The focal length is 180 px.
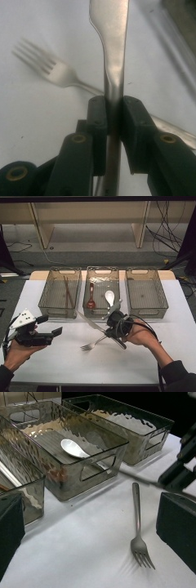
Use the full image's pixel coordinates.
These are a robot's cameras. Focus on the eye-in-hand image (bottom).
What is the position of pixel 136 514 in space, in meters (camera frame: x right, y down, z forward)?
(0.062, 0.040, 0.304)

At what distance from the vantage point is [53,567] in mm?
211

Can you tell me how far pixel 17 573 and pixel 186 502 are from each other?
0.645 feet

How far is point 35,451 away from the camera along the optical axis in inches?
11.31

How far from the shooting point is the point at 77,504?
298 mm

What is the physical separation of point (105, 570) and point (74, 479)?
136 millimetres

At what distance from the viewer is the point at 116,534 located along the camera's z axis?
0.879 ft

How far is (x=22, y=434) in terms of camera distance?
297 millimetres

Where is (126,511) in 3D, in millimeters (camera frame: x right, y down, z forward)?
(46, 37, 307)

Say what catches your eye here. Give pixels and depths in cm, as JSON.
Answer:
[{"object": "fork", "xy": [137, 523], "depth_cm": 28.7}]

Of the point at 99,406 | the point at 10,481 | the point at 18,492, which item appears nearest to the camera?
the point at 18,492

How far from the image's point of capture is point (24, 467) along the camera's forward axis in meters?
0.26

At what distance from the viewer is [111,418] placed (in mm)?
567

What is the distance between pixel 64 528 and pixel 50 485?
0.267ft

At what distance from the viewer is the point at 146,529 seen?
286mm

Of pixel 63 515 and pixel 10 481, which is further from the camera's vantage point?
pixel 10 481

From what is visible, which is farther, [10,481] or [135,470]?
[135,470]

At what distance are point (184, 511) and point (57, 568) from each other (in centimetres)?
18.0
